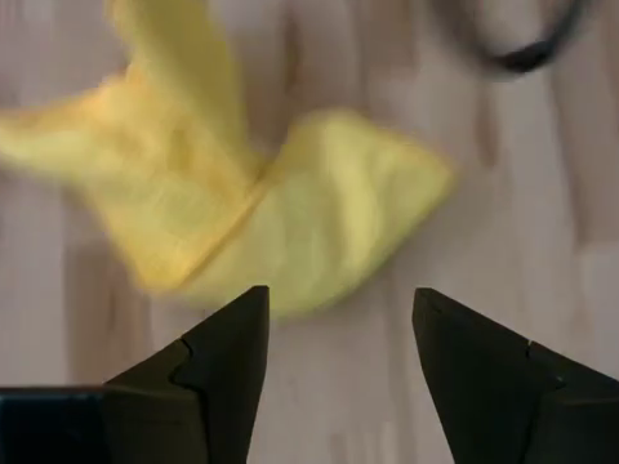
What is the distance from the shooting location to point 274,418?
22.8 centimetres

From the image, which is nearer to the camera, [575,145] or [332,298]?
[332,298]

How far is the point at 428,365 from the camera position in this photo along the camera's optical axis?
9.4 cm

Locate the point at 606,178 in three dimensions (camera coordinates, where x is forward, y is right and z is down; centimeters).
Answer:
(27.3, 19.6, -3.5)

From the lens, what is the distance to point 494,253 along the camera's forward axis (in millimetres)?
256

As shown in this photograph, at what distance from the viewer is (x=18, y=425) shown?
34 mm

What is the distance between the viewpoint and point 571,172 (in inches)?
10.64

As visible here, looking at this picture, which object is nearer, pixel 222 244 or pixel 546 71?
pixel 222 244

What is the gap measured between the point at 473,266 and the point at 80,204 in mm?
231

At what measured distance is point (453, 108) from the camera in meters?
0.266

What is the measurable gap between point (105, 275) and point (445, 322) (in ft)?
0.654

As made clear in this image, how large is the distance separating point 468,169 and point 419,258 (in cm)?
6.6

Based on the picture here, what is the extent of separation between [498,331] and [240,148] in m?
0.160

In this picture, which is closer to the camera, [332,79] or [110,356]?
[110,356]

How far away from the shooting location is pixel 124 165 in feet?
0.657

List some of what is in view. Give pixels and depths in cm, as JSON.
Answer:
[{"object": "yellow towel", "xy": [218, 193], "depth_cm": 20.7}]

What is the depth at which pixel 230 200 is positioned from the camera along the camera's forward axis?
208 mm

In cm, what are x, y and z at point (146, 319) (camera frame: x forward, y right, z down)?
(22.7, -8.9, 4.8)
